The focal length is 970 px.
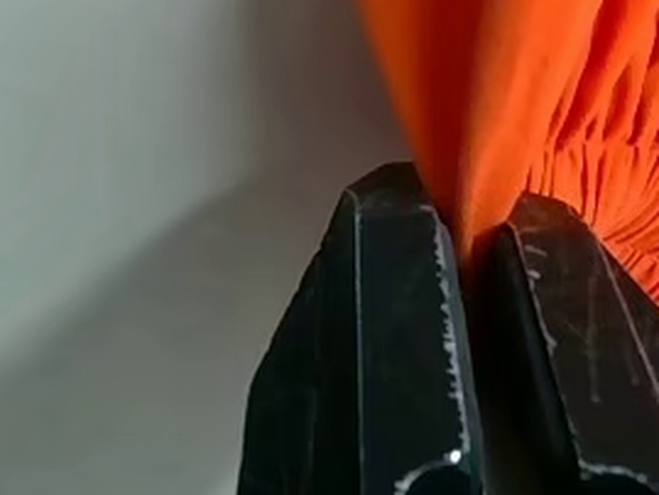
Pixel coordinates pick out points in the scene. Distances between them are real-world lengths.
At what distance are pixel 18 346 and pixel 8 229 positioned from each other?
0.01m

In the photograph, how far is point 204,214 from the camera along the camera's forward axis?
112 mm

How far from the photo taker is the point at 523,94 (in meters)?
0.08

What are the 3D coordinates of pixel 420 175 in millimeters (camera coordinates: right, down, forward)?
(8, -6, 84)

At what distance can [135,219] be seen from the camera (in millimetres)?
109

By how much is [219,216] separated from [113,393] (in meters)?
0.02

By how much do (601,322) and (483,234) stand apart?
1.5 cm

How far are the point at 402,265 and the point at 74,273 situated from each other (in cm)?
5.0

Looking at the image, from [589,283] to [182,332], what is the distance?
2.23 inches

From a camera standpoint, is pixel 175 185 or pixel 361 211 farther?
pixel 175 185

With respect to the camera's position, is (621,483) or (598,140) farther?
(598,140)

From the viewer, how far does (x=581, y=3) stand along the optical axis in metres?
0.08

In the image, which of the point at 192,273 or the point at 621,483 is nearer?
the point at 621,483

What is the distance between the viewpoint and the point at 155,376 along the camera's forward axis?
11.5 centimetres

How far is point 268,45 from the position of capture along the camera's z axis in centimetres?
10.9

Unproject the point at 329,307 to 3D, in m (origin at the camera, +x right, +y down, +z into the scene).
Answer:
(0.000, 0.004, 0.069)

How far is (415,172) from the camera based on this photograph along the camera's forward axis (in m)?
0.08

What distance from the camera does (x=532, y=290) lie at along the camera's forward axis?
7.1cm

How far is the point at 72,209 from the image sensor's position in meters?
0.11

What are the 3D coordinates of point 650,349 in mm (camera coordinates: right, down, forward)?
(22, 7, 67)
